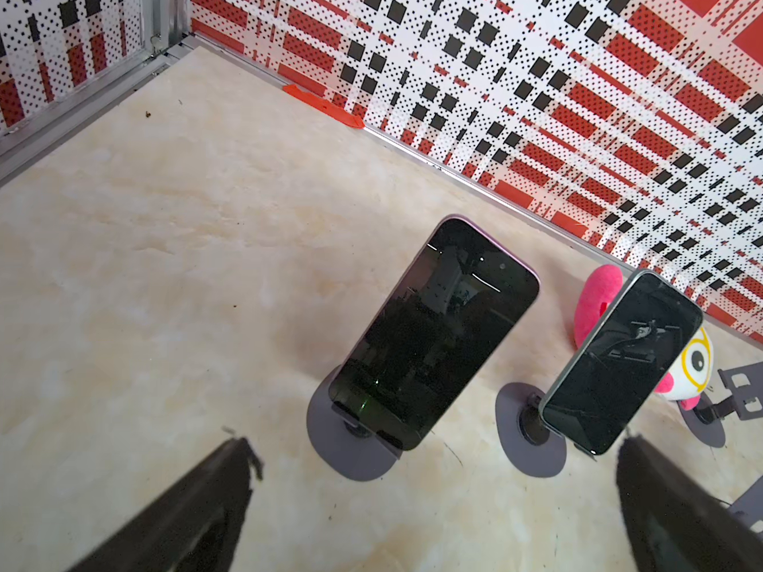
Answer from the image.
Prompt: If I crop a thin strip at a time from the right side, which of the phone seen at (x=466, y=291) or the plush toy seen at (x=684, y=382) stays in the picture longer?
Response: the phone

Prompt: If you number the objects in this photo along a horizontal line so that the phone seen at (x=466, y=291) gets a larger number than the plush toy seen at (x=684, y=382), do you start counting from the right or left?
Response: right

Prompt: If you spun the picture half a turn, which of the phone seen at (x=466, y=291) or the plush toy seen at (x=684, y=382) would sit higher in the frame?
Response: the plush toy

